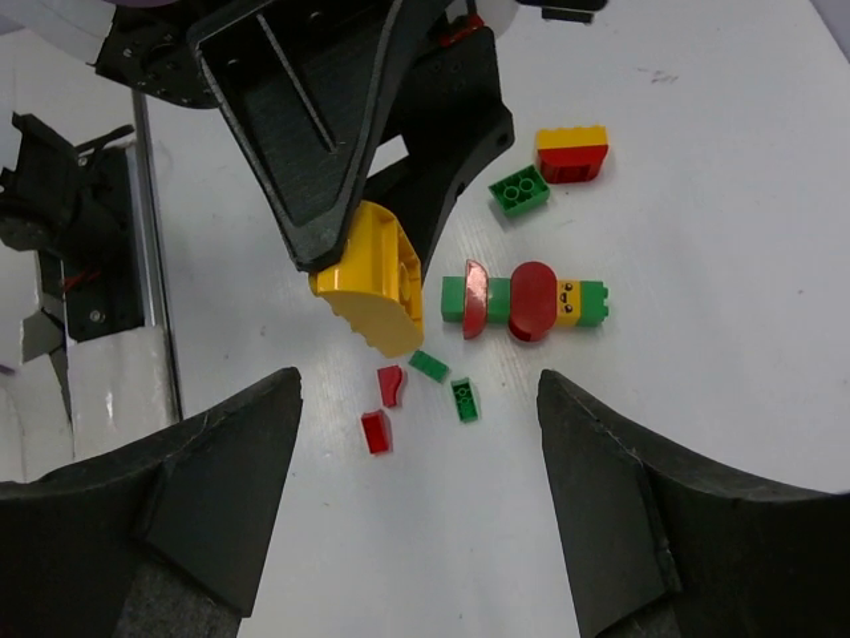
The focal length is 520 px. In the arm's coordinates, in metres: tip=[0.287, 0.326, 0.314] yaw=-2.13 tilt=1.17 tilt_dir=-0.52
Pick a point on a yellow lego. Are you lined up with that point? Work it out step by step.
Yellow lego: pixel (373, 289)
Spot straight below the gripper: (459, 443)
Offset right in the image ≈ -0.012 m
Offset up in the image ≈ 0.025 m
Image right, in the arm's axes = (cos(yaw), sin(yaw)) = (cos(-2.13), sin(-2.13)) = (-0.531, -0.848)
Image up, in the arm's axes = (-sin(yaw), cos(yaw)) = (0.848, -0.531)
Move = offset right × image right + offset up × image up = -0.012 × (-0.531, -0.848) + 0.025 × (0.848, -0.531) = (0.028, -0.003) m
Goal = tip + move = (0.287, 0.326) + (0.028, -0.003) = (0.315, 0.323) m
Length of the move = √(0.028² + (-0.003)²) = 0.028 m
Lined up (within 0.02 m)? 0.028 ≥ 0.02, so no
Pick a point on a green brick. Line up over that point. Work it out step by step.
Green brick: pixel (523, 192)
Spot straight below the gripper: (459, 443)
Offset right in the image ≈ 0.060 m
Offset up in the image ≈ 0.221 m
Image right, in the arm's axes = (cos(yaw), sin(yaw)) = (cos(-2.13), sin(-2.13)) = (-0.531, -0.848)
Image up, in the arm's axes = (-sin(yaw), cos(yaw)) = (0.848, -0.531)
Move = offset right × image right + offset up × image up = 0.060 × (-0.531, -0.848) + 0.221 × (0.848, -0.531) = (0.156, -0.168) m
Goal = tip + move = (0.287, 0.326) + (0.156, -0.168) = (0.443, 0.158) m
Length of the move = √(0.156² + (-0.168)²) = 0.229 m
Lined up already (within 0.02 m)? 0.229 ≥ 0.02, so no
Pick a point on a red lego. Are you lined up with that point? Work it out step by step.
Red lego: pixel (376, 424)
Spot straight below the gripper: (459, 443)
Offset right in the image ≈ -0.069 m
Offset up in the image ≈ 0.014 m
Image right, in the arm's axes = (cos(yaw), sin(yaw)) = (cos(-2.13), sin(-2.13)) = (-0.531, -0.848)
Image up, in the arm's axes = (-sin(yaw), cos(yaw)) = (0.848, -0.531)
Move = offset right × image right + offset up × image up = -0.069 × (-0.531, -0.848) + 0.014 × (0.848, -0.531) = (0.049, 0.051) m
Goal = tip + move = (0.287, 0.326) + (0.049, 0.051) = (0.336, 0.377) m
Length of the move = √(0.049² + 0.051²) = 0.071 m
Lined up (within 0.02 m)? 0.071 ≥ 0.02, so no
